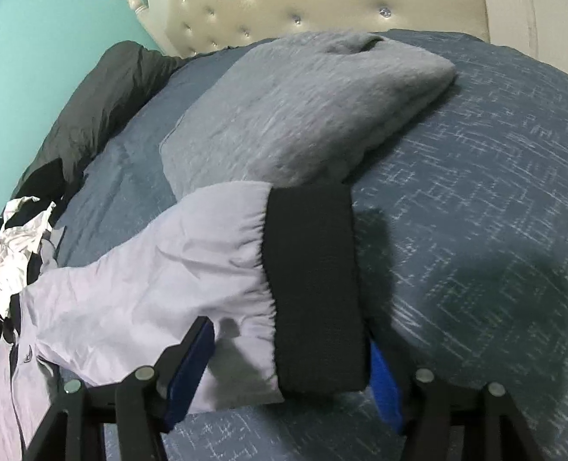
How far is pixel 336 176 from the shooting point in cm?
15.0

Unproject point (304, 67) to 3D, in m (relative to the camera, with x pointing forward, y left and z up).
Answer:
(0.164, -0.014, 0.118)

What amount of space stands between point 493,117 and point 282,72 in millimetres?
157

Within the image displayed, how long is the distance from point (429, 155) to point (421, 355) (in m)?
0.113

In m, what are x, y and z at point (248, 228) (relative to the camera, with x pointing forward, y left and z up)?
(0.110, 0.015, 0.001)

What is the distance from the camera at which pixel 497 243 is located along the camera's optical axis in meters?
0.096

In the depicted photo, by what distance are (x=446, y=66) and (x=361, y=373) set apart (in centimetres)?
20.0

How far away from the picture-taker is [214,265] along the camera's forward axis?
0.375 feet

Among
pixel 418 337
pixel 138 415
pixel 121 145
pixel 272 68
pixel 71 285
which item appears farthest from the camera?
pixel 121 145

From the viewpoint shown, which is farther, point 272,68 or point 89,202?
point 89,202

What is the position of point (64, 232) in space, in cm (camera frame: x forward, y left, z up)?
(49.7, 54.9, 0.9)

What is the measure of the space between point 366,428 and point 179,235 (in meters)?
0.128

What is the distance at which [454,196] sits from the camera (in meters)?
0.119

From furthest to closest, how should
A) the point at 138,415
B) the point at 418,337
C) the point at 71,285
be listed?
the point at 71,285, the point at 418,337, the point at 138,415

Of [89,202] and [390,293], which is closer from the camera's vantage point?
[390,293]

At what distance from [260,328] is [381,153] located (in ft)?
0.417

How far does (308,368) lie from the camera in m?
0.089

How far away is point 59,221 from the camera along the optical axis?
599 millimetres

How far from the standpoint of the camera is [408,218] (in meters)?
0.127

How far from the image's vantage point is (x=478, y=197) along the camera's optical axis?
0.365 ft

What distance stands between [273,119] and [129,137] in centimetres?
67.2

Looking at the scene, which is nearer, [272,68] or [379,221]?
[379,221]

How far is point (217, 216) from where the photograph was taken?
117mm
